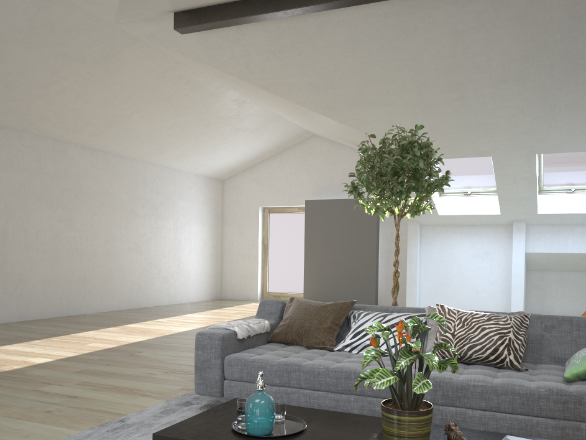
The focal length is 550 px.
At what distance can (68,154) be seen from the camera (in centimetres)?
912

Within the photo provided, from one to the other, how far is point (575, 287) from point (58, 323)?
8.71 meters

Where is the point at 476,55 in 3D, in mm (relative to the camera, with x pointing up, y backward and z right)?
(1782, -6074, 1994)

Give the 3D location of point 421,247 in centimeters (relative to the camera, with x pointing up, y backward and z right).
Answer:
(-51, -1020, 239)

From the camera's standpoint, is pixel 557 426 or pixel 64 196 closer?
pixel 557 426

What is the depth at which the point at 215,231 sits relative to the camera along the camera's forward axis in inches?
506

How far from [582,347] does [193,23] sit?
16.5 ft

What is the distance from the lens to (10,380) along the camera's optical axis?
4.37 metres

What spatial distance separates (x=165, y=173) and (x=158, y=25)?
491 cm

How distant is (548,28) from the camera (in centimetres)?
556

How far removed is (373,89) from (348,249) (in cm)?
496

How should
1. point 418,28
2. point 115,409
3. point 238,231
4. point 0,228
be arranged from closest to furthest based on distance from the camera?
point 115,409
point 418,28
point 0,228
point 238,231

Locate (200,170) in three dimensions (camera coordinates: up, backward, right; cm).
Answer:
(104, -1211, -198)

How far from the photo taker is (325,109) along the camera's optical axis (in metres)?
7.51

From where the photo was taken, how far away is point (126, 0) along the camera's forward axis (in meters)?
4.98

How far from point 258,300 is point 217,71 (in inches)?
251

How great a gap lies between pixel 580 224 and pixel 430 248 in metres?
2.54

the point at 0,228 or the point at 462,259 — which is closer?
the point at 0,228

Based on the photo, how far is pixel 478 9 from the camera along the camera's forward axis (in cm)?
553

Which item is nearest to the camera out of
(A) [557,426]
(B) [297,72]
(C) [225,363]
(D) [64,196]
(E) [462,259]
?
(A) [557,426]

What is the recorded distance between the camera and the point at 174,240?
1150 centimetres

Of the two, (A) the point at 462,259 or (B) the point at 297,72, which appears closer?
(B) the point at 297,72

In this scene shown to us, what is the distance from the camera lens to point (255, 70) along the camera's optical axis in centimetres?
705
